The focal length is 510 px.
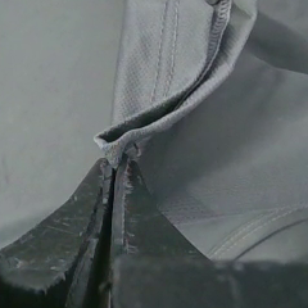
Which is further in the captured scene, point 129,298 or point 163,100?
point 163,100

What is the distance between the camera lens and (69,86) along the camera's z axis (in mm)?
326

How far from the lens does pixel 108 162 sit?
0.141 metres

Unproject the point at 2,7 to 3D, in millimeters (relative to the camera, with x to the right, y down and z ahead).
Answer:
(-108, -104, 345)

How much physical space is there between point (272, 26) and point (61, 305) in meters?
0.241

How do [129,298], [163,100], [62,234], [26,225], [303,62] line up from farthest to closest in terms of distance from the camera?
[26,225]
[303,62]
[163,100]
[62,234]
[129,298]

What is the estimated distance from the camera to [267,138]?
0.215 meters

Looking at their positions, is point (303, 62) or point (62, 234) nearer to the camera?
point (62, 234)

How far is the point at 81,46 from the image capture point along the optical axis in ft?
1.060

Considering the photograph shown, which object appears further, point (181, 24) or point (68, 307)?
point (181, 24)

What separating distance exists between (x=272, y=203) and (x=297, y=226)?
76 mm

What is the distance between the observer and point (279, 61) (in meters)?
0.260

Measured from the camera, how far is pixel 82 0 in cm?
32.3

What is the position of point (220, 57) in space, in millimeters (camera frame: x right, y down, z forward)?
(22, -32, 165)

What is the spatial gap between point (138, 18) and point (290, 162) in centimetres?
9.0

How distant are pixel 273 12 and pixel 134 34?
12.4cm

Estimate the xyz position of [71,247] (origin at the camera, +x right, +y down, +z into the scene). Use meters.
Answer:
(-0.014, 0.015, 0.085)

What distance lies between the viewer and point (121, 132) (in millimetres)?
147

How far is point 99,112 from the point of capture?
0.319m

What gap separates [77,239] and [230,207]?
12.4 cm

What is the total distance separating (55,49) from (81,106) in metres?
0.043

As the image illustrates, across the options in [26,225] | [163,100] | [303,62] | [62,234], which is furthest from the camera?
[26,225]

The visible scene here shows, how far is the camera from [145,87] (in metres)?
0.160
